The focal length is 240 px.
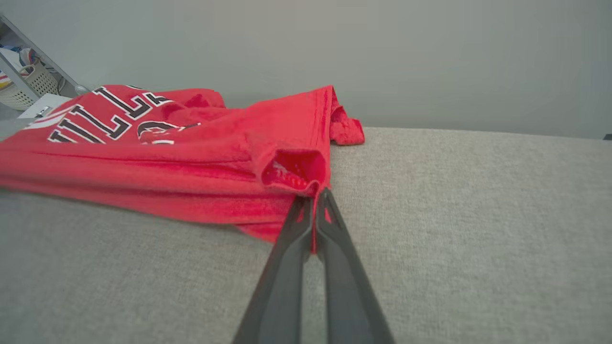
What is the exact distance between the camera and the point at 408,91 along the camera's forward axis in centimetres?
35.4

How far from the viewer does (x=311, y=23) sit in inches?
11.82

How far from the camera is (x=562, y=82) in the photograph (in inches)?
11.45

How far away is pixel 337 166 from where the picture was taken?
0.185 meters

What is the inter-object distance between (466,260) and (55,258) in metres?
0.275

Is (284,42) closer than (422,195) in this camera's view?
No

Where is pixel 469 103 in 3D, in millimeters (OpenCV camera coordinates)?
(245, -99, 345)

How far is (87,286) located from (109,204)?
61 mm

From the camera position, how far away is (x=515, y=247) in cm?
13.4

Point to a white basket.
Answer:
(43,81)

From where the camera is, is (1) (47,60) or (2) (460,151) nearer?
(2) (460,151)

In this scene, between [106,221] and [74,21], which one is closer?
[106,221]

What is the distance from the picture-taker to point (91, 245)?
162 millimetres

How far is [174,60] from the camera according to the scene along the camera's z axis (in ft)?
1.309

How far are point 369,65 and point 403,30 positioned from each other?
61mm

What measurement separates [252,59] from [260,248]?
315 millimetres

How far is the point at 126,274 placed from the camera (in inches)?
5.81

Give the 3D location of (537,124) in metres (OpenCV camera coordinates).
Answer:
(0.348, -0.069, 0.339)
